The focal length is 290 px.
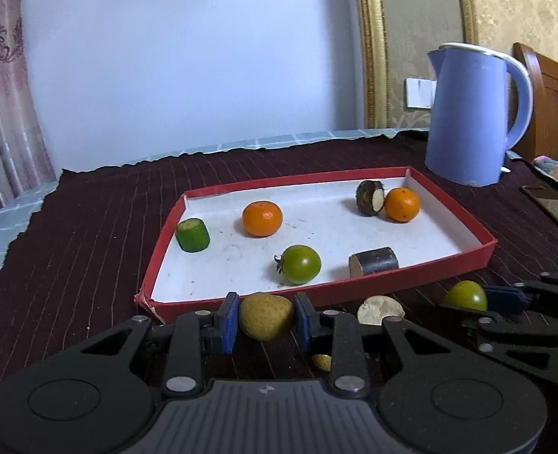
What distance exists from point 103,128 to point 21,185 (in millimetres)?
419

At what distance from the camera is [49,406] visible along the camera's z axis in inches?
1.54

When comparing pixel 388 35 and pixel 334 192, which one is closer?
pixel 334 192

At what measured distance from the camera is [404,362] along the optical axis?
0.218 feet

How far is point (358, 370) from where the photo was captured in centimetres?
6.5

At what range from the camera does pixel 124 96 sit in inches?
31.93

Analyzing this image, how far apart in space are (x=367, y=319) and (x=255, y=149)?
466 millimetres

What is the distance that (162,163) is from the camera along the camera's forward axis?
1.868ft

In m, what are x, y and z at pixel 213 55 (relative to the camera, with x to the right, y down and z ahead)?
(-0.198, -0.536, 0.766)

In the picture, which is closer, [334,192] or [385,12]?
[334,192]

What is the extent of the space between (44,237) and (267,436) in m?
0.492

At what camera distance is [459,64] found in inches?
12.89

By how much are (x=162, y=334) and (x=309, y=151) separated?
0.504 m

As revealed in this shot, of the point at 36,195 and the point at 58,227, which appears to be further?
the point at 36,195

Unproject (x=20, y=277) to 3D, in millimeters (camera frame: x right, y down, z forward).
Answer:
(-352, 68, 270)

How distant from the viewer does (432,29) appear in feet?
2.033

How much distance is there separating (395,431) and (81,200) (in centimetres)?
58.8

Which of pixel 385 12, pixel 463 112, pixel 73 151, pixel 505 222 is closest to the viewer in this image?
pixel 505 222

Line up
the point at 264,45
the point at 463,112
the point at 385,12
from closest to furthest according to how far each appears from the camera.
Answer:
the point at 463,112
the point at 385,12
the point at 264,45

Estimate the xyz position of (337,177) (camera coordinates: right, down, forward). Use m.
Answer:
(0.077, -0.064, 0.371)

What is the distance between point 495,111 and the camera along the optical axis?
0.336 meters

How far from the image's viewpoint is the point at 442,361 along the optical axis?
63 millimetres

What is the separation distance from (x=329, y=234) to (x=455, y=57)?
35.0 cm
